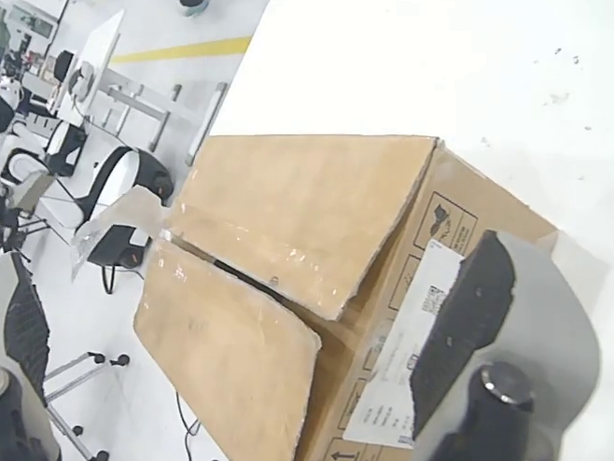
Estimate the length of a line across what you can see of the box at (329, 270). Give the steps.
True span: about 24.9 cm
Edges: (220, 447), (413, 137)
Span in the image = sqrt((413 - 220)^2 + (447 - 137)^2) = 365 px
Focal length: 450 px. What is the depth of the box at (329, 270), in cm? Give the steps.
Depth = focal length * true span / span in the image = 450 * 24.9 / 365 = 30.7 cm
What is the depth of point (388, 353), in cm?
26.7
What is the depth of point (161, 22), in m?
3.78
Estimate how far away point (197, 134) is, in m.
2.50
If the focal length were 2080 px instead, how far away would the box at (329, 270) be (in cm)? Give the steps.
Depth = focal length * true span / span in the image = 2080 * 24.9 / 365 = 141.9 cm
